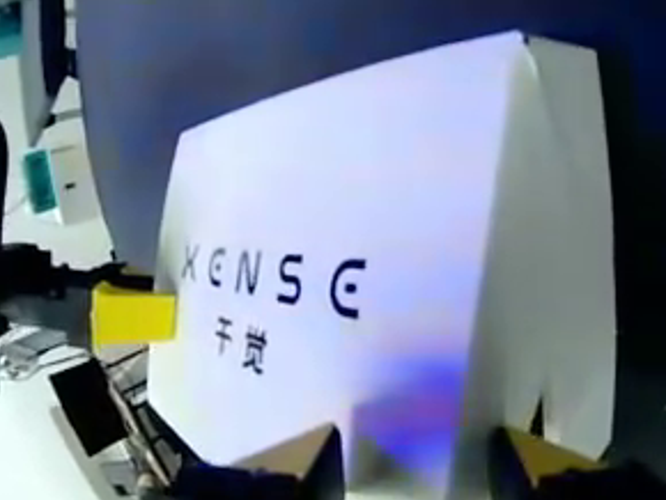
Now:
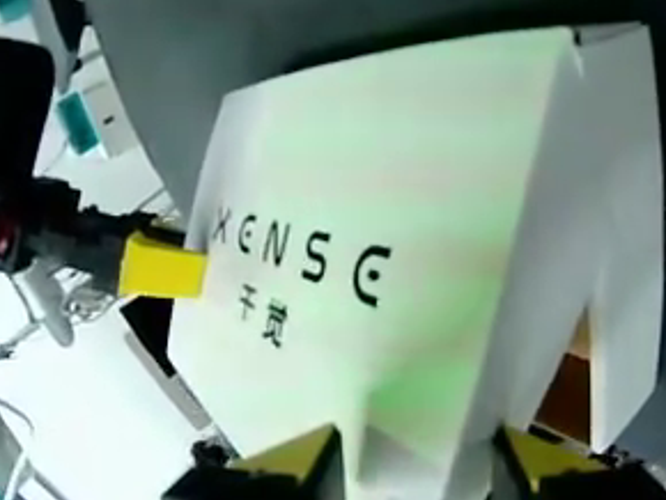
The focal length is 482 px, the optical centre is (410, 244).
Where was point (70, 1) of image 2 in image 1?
[59, 47]
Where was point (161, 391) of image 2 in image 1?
[82, 474]
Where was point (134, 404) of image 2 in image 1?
[52, 481]
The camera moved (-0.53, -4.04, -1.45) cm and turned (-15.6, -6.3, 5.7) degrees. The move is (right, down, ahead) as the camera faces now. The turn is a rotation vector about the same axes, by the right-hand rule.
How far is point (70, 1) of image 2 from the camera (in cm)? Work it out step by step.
In image 1: (59, 47)
Lens distortion: too large to triangulate
Estimated depth: about 88.0 cm
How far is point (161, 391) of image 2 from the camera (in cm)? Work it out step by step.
In image 1: (82, 474)
Lens distortion: too large to triangulate
Estimated depth: about 303.2 cm
